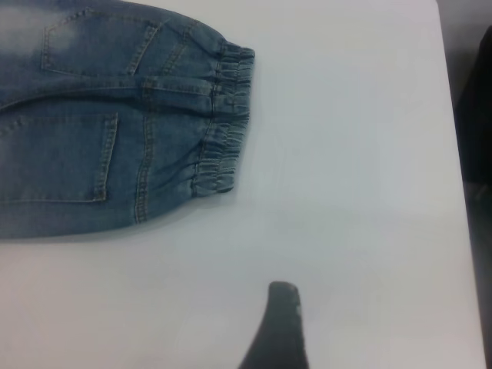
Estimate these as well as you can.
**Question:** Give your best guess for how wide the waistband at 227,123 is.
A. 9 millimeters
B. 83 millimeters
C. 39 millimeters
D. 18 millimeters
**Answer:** C

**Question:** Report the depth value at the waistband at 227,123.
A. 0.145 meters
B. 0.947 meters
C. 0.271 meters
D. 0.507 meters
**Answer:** D

